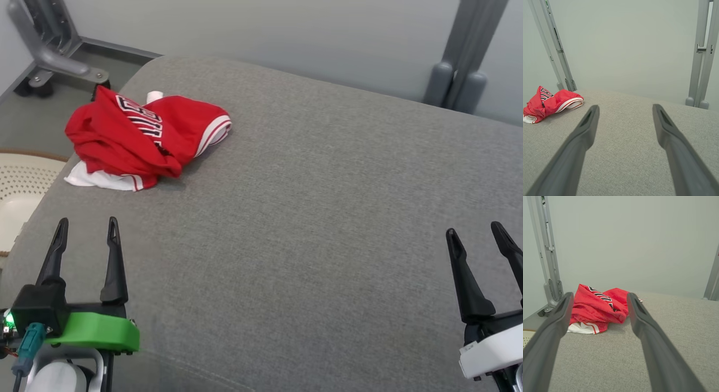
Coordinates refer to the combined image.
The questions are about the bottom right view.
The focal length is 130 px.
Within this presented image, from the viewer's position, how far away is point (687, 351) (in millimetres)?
295

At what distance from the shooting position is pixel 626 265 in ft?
2.71

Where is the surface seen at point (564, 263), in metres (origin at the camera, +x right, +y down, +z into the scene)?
(-0.415, -0.226, 0.924)

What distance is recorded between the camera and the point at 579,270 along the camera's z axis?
0.92 metres

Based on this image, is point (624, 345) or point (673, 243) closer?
point (624, 345)

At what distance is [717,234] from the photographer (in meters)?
0.67

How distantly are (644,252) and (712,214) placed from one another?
326mm

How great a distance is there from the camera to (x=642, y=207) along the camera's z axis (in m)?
0.68

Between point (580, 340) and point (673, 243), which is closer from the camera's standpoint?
point (580, 340)

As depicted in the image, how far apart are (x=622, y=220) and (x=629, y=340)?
655 mm

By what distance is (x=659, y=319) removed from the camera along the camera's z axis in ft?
1.25

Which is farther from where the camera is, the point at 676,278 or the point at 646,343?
the point at 676,278

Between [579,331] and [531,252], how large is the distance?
71.2cm

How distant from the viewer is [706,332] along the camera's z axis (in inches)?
13.52

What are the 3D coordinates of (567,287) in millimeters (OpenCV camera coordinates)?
(-428, -56, 1011)

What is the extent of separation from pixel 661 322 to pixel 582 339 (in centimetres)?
20.7

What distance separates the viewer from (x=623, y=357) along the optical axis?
275 mm

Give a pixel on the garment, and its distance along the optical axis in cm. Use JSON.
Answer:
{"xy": [598, 308], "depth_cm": 32.1}
